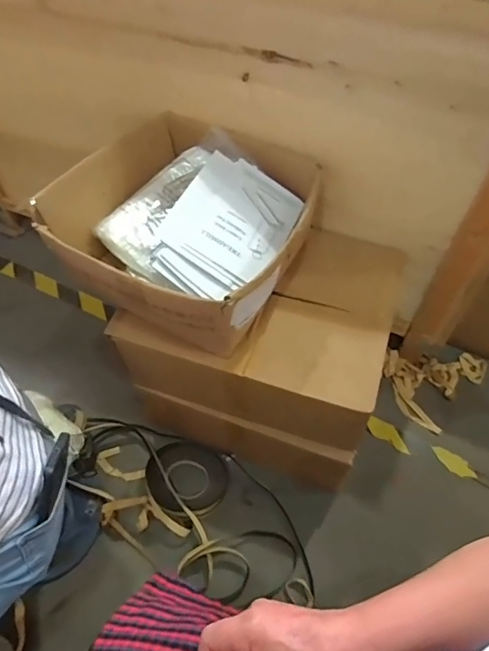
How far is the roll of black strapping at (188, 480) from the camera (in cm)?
91.5
